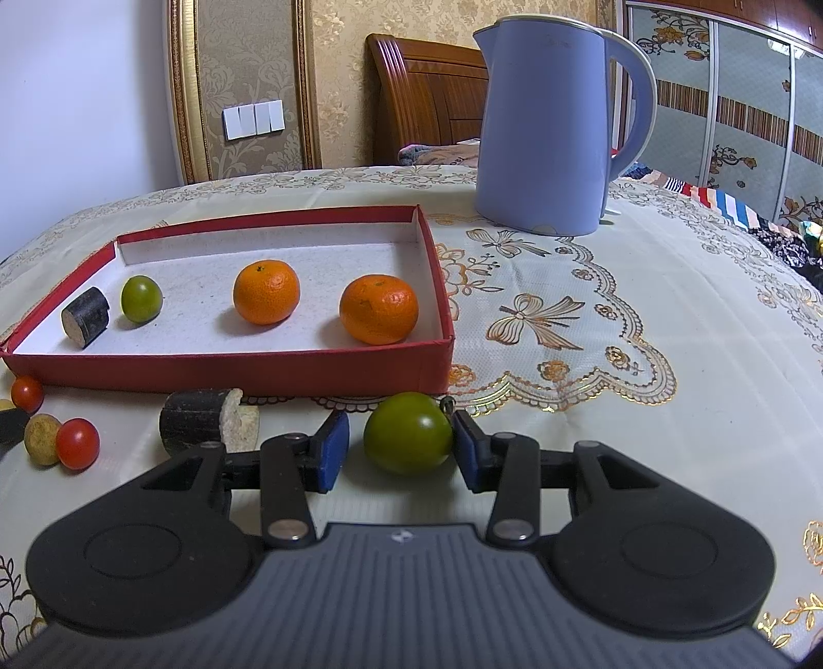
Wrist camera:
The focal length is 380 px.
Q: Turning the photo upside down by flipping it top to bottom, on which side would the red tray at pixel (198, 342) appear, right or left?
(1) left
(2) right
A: (1) left
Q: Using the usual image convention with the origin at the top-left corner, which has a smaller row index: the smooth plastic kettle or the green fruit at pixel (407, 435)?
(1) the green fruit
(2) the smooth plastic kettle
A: (2) the smooth plastic kettle
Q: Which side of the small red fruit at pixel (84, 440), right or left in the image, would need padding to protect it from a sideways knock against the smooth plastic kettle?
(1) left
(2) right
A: (2) right
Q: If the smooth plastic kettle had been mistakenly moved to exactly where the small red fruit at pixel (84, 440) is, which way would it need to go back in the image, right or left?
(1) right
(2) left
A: (1) right
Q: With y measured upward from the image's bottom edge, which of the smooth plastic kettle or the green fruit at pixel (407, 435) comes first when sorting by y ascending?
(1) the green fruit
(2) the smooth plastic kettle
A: (1) the green fruit
